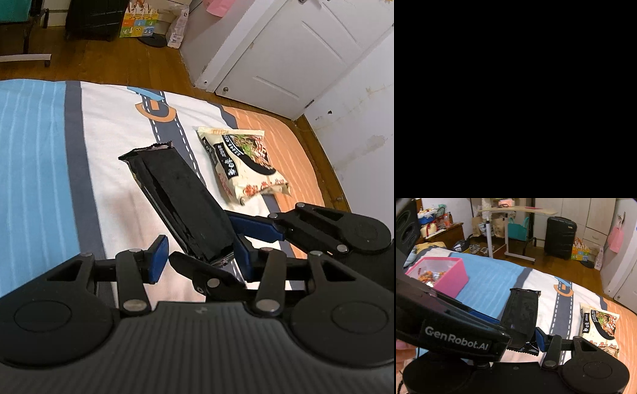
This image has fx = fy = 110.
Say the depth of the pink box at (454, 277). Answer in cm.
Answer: 35.9 centimeters
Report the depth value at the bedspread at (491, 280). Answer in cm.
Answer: 44.4 centimeters
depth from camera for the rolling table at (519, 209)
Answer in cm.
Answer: 68.7 centimeters
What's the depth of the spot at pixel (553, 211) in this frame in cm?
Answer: 72.9 centimeters
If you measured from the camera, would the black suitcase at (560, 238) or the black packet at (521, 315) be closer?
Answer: The black packet
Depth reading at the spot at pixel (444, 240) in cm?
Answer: 95.5 centimeters
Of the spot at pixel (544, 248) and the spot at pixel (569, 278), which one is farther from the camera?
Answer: The spot at pixel (544, 248)
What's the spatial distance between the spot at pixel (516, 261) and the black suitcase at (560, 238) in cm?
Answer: 62.9 centimeters
